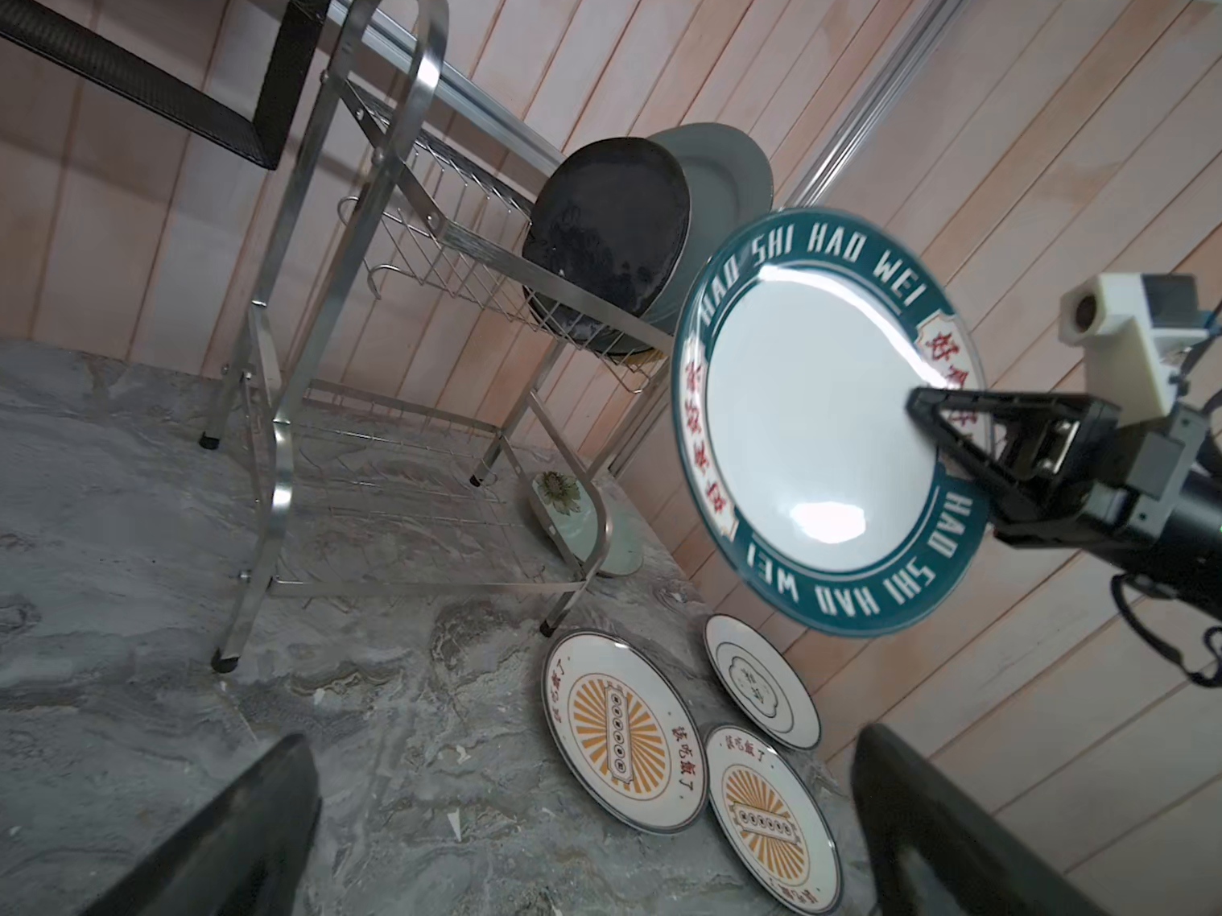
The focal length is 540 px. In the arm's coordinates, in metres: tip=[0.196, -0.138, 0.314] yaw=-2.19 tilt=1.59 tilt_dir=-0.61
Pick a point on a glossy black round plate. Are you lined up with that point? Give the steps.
Glossy black round plate: at (604, 234)
Where the gripper would land, going straight down: below the image
Gap right in the image ≈ 0.000 m
Gap up in the image ≈ 0.433 m
Image right, in the arm's axes = (cos(yaw), sin(yaw)) = (cos(-2.19), sin(-2.19)) = (-0.580, -0.814)
Image up, in the arm's axes = (-sin(yaw), cos(yaw)) = (0.814, -0.580)
Move = gap right × image right + gap up × image up = 0.000 × (-0.580, -0.814) + 0.433 × (0.814, -0.580) = (0.352, -0.251) m
New position = tip + move = (0.196, -0.138) + (0.352, -0.251) = (0.548, -0.389) m
Length of the move = √(0.352² + (-0.251)²) = 0.432 m
Lined up (within 0.02 m)? 0.432 ≥ 0.02, so no
